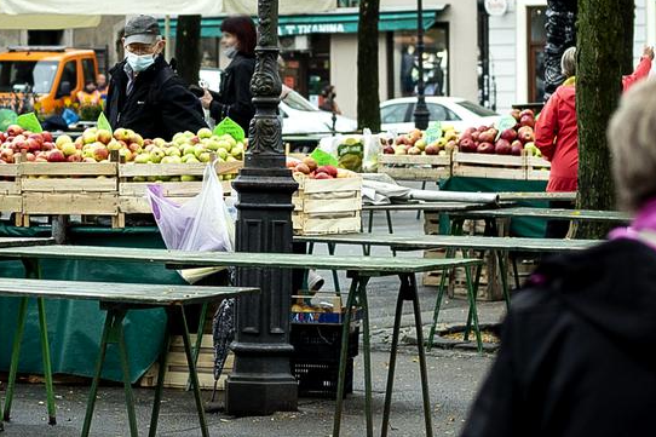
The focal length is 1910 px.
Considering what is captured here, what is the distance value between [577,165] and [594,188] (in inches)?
29.0

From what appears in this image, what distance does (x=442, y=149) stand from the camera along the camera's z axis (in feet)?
58.9

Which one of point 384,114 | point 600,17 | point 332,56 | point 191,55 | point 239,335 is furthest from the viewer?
point 332,56

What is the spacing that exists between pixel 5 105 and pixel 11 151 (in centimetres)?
2481

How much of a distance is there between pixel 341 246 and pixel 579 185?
7111mm

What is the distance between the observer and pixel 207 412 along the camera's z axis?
10296 millimetres

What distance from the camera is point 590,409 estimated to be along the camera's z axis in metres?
2.78

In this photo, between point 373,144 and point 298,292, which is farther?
point 373,144

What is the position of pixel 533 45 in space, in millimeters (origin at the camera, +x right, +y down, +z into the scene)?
(5308, -4479, 49369)

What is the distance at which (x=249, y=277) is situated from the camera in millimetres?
10288

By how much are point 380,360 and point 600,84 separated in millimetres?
2617

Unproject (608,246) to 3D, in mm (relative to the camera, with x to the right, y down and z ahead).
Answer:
(416, 41, 2828)

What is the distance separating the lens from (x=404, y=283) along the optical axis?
9.17 m

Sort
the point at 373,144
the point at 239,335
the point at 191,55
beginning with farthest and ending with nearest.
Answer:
1. the point at 191,55
2. the point at 373,144
3. the point at 239,335

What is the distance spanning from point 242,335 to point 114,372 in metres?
1.34

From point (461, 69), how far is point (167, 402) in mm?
40855

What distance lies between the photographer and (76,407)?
10.6m

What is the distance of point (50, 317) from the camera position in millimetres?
11508

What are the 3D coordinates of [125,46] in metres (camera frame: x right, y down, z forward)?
(-1.44, -1.22, 13.63)

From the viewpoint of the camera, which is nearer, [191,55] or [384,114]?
[191,55]

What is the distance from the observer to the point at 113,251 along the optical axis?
9562 mm

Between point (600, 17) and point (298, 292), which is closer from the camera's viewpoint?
point (298, 292)

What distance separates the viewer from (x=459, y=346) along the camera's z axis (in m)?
13.1
